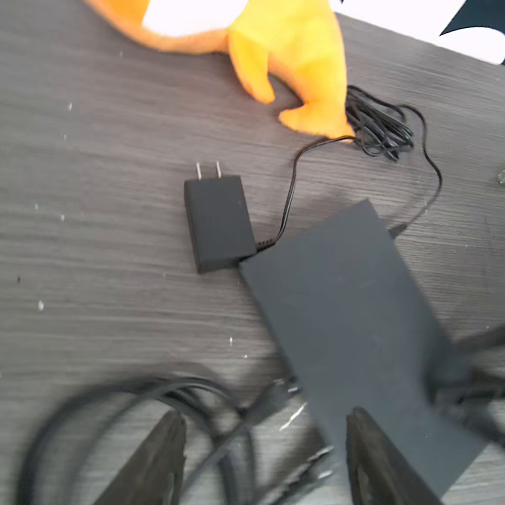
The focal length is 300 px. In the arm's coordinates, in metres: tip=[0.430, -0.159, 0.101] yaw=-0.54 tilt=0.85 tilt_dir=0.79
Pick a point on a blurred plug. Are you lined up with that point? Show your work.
Blurred plug: at (271, 397)
Where the gripper would land if lowered vertically: (220, 405)
Offset right in the picture: about 0.029 m
Offset up in the picture: about 0.004 m
Picture right, in the arm's axes = (cos(yaw), sin(yaw)) = (cos(-0.54), sin(-0.54)) = (0.858, -0.514)
Picture up, in the arm's axes = (-sin(yaw), cos(yaw)) = (0.514, 0.858)
Move = offset right * picture right + offset up * picture up = 0.029 * (0.858, -0.514) + 0.004 * (0.514, 0.858) = (0.027, -0.011) m
Target = tip + move = (0.430, -0.159) + (0.027, -0.011) = (0.457, -0.170) m
Distance to move = sqrt(0.027^2 + (-0.011)^2) = 0.029 m
Lined up (within 0.02 m)? 0.029 >= 0.02, so no
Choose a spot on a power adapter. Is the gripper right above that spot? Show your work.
Power adapter: at (217, 223)
Where the gripper would land if lowered vertically: (220, 405)
Offset right in the picture: about -0.009 m
Offset up in the picture: about 0.096 m
Picture right, in the arm's axes = (cos(yaw), sin(yaw)) = (cos(-0.54), sin(-0.54)) = (0.858, -0.514)
Picture up, in the arm's axes = (-sin(yaw), cos(yaw)) = (0.514, 0.858)
Move = offset right * picture right + offset up * picture up = -0.009 * (0.858, -0.514) + 0.096 * (0.514, 0.858) = (0.042, 0.087) m
Target = tip + move = (0.430, -0.159) + (0.042, 0.087) = (0.472, -0.072) m
Distance to move = sqrt(0.042^2 + 0.087^2) = 0.097 m
Lined up (within 0.02 m)? 0.097 >= 0.02, so no
